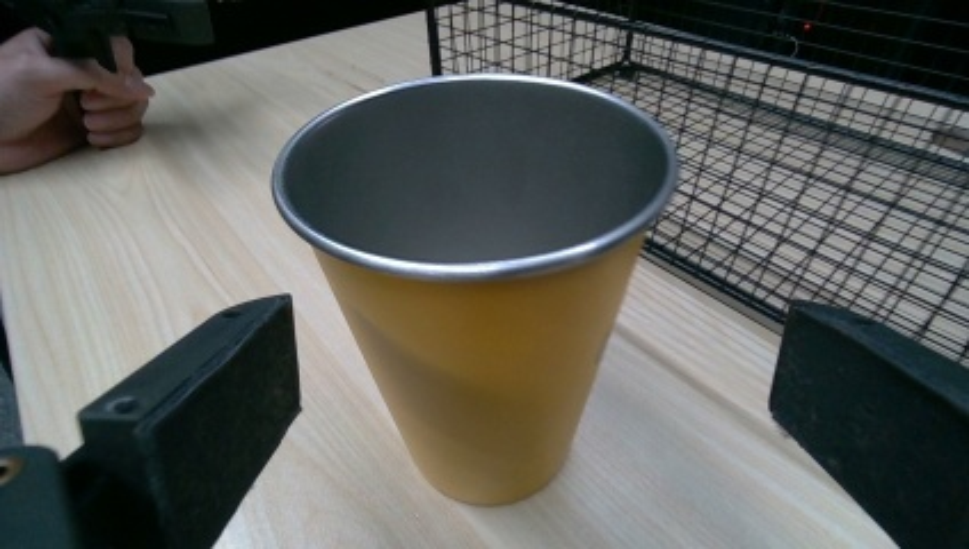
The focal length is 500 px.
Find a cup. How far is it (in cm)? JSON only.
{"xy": [481, 309], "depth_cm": 8.7}
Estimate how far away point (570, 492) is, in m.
0.165
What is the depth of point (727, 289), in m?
0.226
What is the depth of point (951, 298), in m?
0.221
